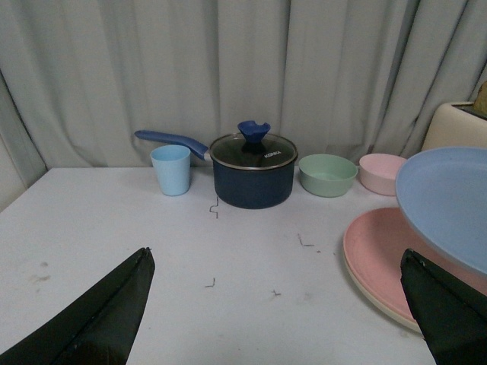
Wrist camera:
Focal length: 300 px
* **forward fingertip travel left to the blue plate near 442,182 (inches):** 11
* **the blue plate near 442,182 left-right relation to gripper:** right
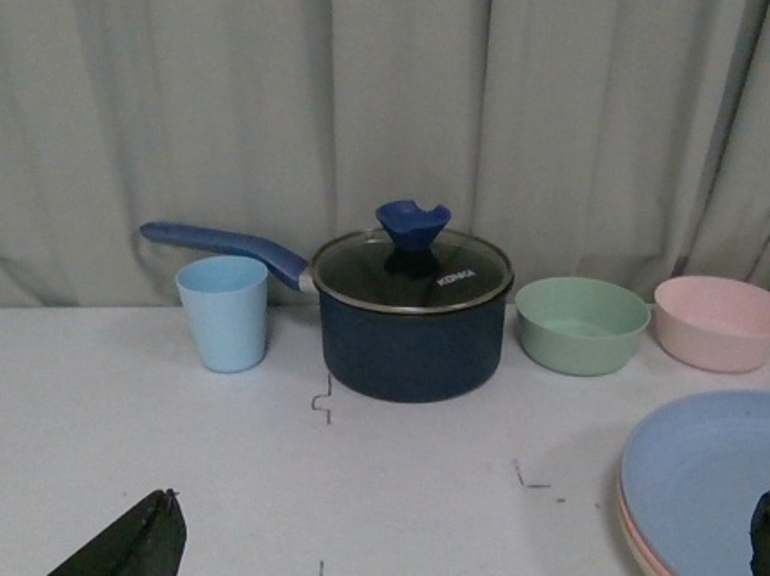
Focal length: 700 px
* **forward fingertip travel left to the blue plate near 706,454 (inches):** 12
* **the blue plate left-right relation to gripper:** right
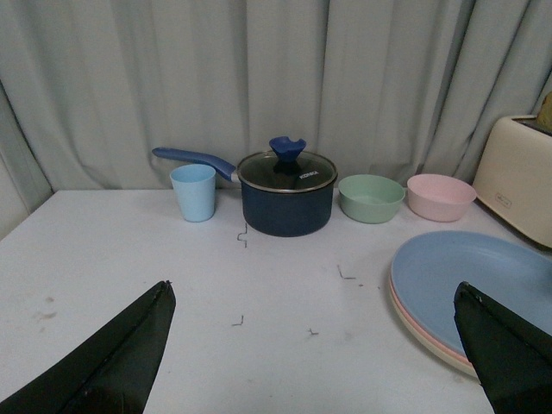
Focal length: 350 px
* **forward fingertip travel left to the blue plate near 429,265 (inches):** 12
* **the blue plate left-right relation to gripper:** right
